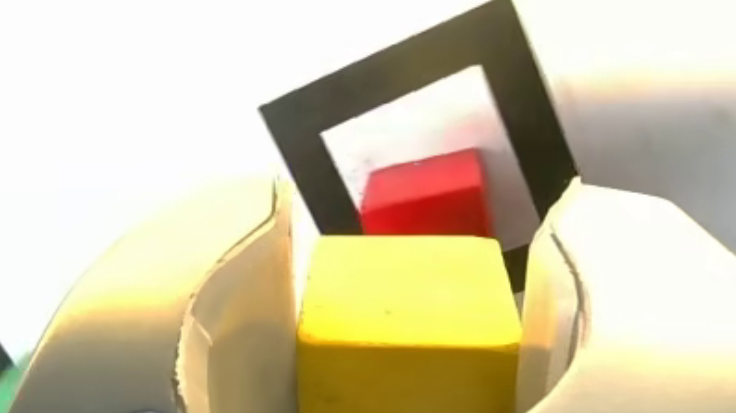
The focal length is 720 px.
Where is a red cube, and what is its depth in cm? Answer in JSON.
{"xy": [437, 197], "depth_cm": 23.2}
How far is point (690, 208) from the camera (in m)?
0.255
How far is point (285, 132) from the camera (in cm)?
27.4
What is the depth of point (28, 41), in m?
0.280
